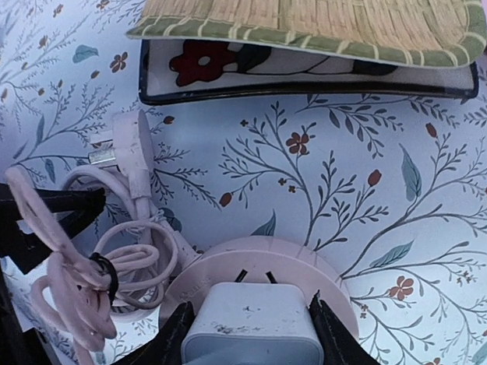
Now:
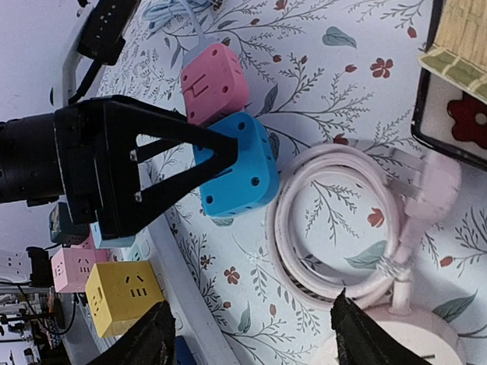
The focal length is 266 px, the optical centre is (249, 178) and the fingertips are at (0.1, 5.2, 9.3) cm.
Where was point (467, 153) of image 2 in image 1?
[192, 92]
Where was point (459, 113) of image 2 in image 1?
[181, 65]
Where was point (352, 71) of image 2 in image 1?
[96, 76]
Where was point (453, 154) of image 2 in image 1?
[178, 99]
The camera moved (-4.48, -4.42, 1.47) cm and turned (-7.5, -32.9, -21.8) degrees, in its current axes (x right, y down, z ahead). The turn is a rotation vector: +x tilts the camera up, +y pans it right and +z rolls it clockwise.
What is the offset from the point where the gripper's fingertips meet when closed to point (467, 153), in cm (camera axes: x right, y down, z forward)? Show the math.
In image 1: (192, 92)
Lens distortion: large, but it mostly cancels out here
Without the rotation = (192, 92) rotated by (7.5, 32.9, 21.8) degrees = (398, 57)
Parallax in y = 57 − 153 = -96 px
Pixels from centre = 57 − 178 = -121 px
Depth = (focal length × move down − pixels from centre × move ahead) ÷ parallax = (266 × (-4.42) − (-121) × 1.47) ÷ (-96) = (-1175.72 − (-177.87)) ÷ (-96) = -997.85 ÷ (-96) = 10.4 cm
Right of the camera ≈ 11.2 cm
Down from the camera ≈ -1.3 cm
Offset = (right, down, depth) − fingertips = (11.2, -1.3, 10.4) − (0.1, 5.2, 9.3) = (11.1, -6.5, 1.1) cm
Between the fingers? no
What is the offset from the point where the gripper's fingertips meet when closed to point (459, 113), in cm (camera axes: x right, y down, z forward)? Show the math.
In image 1: (181, 65)
Lens distortion: large, but it mostly cancels out here
Without the rotation = (181, 65) rotated by (7.5, 32.9, 21.8) degrees = (399, 23)
Parallax in y = 23 − 113 = -90 px
Pixels from centre = 23 − 178 = -155 px
Depth = (focal length × move down − pixels from centre × move ahead) ÷ parallax = (266 × (-4.42) − (-155) × 1.47) ÷ (-90) = (-1175.72 − (-227.85)) ÷ (-90) = -947.87 ÷ (-90) = 10.5 cm
Right of the camera ≈ 10.9 cm
Down from the camera ≈ -3.4 cm
Offset = (right, down, depth) − fingertips = (10.9, -3.4, 10.5) − (0.1, 5.2, 9.3) = (10.8, -8.6, 1.2) cm
Between the fingers? no
